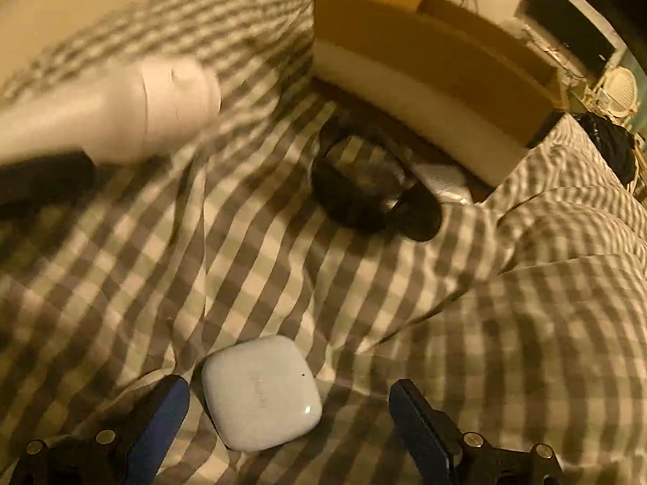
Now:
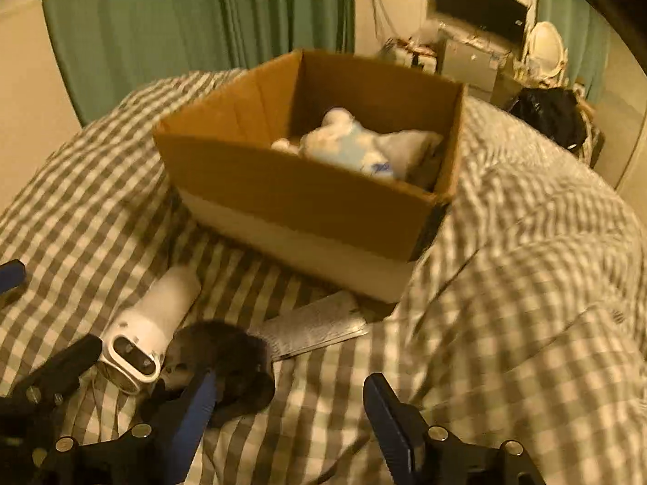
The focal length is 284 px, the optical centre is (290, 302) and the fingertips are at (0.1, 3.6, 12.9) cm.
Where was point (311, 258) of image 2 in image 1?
[434, 124]
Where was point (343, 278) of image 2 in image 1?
[460, 152]
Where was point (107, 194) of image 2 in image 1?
[233, 28]
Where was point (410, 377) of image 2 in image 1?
[502, 249]
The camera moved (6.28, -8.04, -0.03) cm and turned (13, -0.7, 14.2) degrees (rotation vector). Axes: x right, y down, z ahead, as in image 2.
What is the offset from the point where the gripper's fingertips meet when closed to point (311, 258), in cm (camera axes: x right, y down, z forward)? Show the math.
Same point in image 1: (434, 124)
Lens distortion: too large to triangulate
Estimated depth ~ 16.9 cm
Right of the camera = (x - centre x) * depth / focal length = (311 - 290) * 16.9 / 284 = 1.2 cm
Down from the camera = (y - centre y) * depth / focal length = (258 - 302) * 16.9 / 284 = -2.6 cm
From the fingertips = (right, down, depth) - fingertips = (1.2, -2.6, 16.9) - (0.1, 3.6, 12.9) = (1.1, -6.2, 4.0) cm
Would the fingertips close on that exact spot? no
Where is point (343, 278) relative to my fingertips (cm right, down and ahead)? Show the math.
Same point in image 1: (460, 152)
Lens distortion: too large to triangulate
Estimated depth ~ 17.2 cm
Right of the camera = (x - centre x) * depth / focal length = (343 - 290) * 17.2 / 284 = 3.2 cm
Down from the camera = (y - centre y) * depth / focal length = (278 - 302) * 17.2 / 284 = -1.5 cm
From the fingertips = (right, down, depth) - fingertips = (3.2, -1.5, 17.2) - (0.1, 3.6, 12.9) = (3.1, -5.1, 4.3) cm
Would the fingertips close on that exact spot? no
